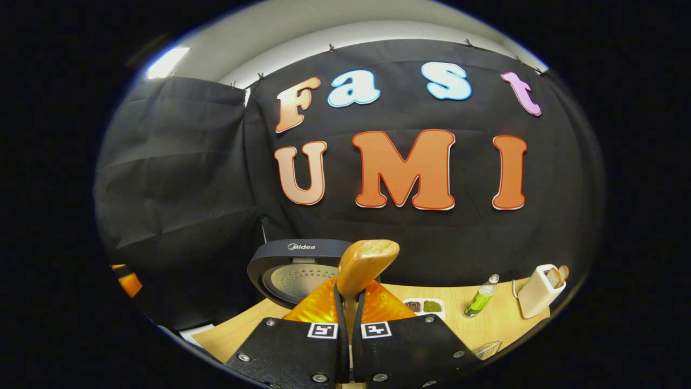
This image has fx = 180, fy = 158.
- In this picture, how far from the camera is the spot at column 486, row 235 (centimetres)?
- 46.5 centimetres
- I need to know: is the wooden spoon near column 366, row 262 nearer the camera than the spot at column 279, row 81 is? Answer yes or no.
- yes
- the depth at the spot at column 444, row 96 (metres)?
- 0.444 metres
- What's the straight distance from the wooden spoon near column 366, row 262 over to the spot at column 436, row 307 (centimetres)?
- 57.4 centimetres
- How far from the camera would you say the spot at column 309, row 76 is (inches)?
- 26.0 inches
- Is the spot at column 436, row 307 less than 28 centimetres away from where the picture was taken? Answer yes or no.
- no
